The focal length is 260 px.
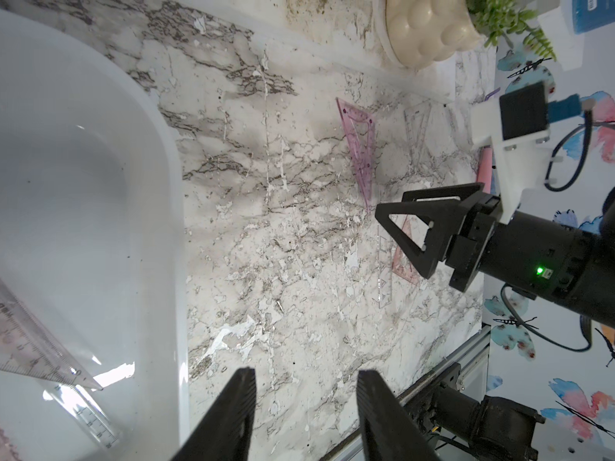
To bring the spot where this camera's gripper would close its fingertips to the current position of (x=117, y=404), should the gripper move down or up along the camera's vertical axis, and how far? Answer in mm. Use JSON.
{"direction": "down", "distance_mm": 58}

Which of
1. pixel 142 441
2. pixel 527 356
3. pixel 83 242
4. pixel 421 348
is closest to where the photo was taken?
pixel 83 242

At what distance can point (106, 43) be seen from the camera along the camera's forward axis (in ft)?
0.527

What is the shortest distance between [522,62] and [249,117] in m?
0.696

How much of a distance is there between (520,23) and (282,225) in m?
0.301

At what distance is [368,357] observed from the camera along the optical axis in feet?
1.133

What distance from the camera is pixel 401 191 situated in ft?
1.228

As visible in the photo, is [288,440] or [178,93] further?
[288,440]

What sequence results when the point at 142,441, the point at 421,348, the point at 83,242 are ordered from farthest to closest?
1. the point at 421,348
2. the point at 142,441
3. the point at 83,242

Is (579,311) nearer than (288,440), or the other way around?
(579,311)

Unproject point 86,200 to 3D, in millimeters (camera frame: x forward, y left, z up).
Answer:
(157, 135, 17)

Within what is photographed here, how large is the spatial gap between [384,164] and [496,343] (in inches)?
23.56

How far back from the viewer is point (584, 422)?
535mm

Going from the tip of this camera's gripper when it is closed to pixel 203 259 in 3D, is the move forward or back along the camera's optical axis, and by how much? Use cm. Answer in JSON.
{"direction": "forward", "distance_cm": 10.9}

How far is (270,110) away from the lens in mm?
234

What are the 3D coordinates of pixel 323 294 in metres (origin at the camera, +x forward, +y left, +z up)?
(0.287, -0.018, -0.067)

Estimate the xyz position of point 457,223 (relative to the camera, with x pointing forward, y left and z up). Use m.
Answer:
(0.194, -0.112, 0.005)

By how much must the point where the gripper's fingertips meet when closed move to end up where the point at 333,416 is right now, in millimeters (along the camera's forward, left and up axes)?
(213, -31, -158)

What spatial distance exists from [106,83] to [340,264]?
0.813 ft

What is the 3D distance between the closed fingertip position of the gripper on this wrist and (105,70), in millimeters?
145

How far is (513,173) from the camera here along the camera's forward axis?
0.189 m

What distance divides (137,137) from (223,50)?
112mm

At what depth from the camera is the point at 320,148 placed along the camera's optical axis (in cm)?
27.3

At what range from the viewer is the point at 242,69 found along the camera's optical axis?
8.47 inches

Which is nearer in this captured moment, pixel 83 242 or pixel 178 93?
pixel 83 242

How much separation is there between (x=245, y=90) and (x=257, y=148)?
0.044 m

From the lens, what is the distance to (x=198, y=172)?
0.650 feet
